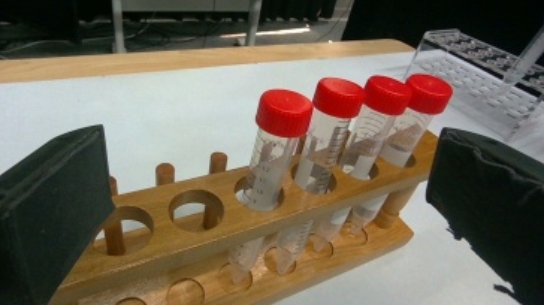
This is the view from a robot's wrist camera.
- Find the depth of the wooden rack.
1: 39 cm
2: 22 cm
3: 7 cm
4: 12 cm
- 4
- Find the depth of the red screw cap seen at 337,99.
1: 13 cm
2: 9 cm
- 1
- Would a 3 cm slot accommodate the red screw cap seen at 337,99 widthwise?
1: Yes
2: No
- 1
